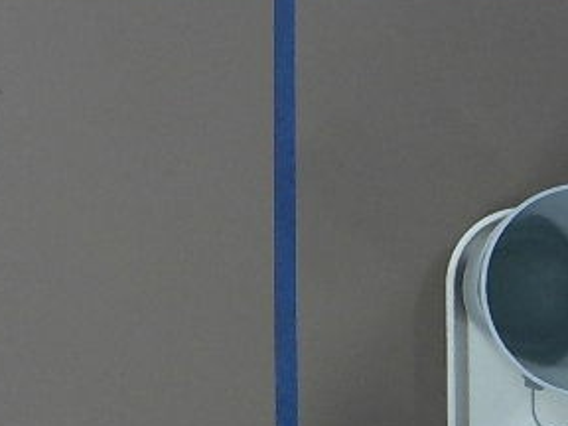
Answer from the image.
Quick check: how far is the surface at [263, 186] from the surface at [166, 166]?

45 millimeters

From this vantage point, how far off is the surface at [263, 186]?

417 millimeters

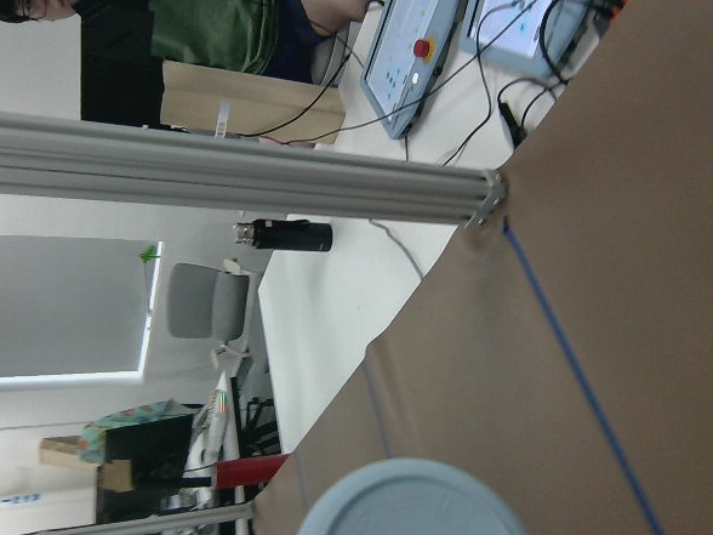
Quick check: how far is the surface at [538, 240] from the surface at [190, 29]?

1223 millimeters

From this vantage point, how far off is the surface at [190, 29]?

1453 millimeters

